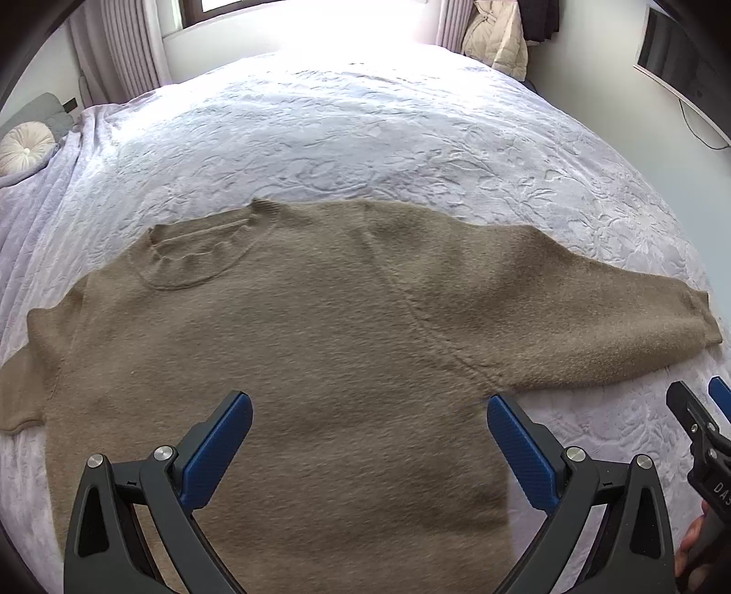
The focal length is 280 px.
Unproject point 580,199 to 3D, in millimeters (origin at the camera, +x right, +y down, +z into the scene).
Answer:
(275, -143, 262)

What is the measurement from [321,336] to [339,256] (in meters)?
0.065

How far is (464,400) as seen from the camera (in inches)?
6.06

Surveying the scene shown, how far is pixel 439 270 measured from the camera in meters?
0.199

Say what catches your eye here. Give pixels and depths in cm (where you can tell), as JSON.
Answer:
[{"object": "round cream cushion", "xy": [25, 149]}, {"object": "tan knitted sweater", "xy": [292, 347], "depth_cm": 17.3}]

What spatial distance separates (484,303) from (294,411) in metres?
0.144

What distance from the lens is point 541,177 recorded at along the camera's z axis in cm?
27.7

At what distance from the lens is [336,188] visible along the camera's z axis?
26.4 cm

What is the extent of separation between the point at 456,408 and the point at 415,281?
0.296 ft

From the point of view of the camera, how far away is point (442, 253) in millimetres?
207

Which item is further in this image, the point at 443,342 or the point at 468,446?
the point at 443,342

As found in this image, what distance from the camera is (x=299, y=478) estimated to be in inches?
5.37

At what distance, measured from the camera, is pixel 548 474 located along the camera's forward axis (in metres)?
0.056

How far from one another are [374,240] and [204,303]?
0.141m

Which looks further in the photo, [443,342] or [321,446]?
[443,342]

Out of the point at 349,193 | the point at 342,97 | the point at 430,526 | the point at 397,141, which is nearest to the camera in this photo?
the point at 430,526

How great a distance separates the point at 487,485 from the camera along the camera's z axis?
127mm

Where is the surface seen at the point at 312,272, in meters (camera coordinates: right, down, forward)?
(-0.039, -0.028, 0.201)
